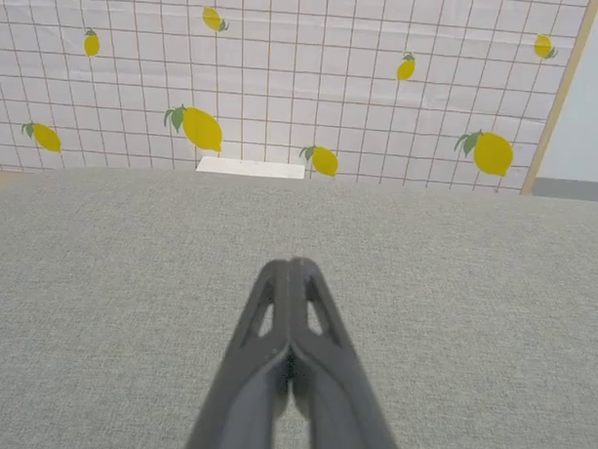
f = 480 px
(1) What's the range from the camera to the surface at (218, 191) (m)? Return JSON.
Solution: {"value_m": 0.453}
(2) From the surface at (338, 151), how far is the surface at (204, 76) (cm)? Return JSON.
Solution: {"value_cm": 31.0}
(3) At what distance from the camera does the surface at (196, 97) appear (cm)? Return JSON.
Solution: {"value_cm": 94.5}
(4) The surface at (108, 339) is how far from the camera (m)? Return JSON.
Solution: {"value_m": 0.279}
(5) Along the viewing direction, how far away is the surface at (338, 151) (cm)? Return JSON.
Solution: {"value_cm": 99.8}
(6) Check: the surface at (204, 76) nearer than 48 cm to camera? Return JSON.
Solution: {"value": false}
